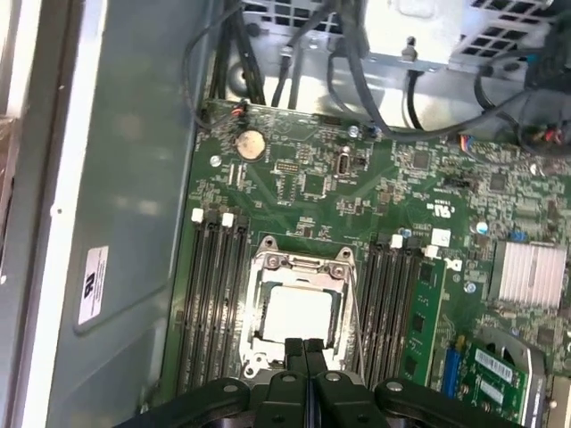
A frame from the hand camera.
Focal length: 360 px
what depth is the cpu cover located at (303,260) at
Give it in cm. Somewhere near 24.7 centimeters.
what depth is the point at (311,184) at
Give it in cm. Somewhere near 25.4 centimeters.
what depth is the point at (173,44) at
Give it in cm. Somewhere near 18.4 centimeters.
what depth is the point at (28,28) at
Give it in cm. Somewhere near 27.4 centimeters.
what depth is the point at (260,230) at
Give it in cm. Somewhere near 25.4 centimeters.
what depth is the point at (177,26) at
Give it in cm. Somewhere near 18.6 centimeters.
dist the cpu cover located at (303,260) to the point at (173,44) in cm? 15.4 centimeters
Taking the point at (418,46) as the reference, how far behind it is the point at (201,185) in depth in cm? I'd say 8.0 centimeters.
